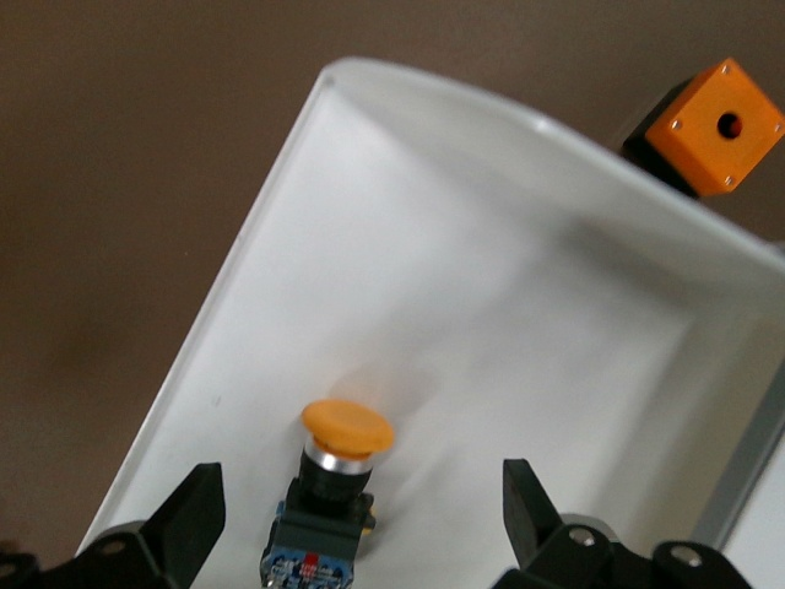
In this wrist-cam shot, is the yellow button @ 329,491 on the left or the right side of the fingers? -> Left, judging by the image.
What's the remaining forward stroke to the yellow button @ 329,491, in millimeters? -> About 42 mm.
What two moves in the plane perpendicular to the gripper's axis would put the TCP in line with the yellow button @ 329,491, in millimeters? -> The gripper should go 18 mm left and 31 mm down.
